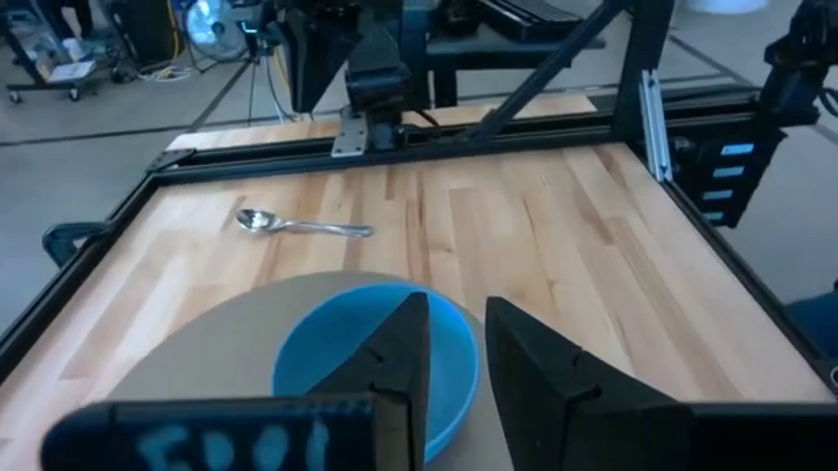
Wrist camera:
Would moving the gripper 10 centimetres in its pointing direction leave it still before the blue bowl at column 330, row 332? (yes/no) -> yes
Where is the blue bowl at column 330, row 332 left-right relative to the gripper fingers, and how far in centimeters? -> left by 8.8
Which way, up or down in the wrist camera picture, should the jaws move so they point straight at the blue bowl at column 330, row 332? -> down
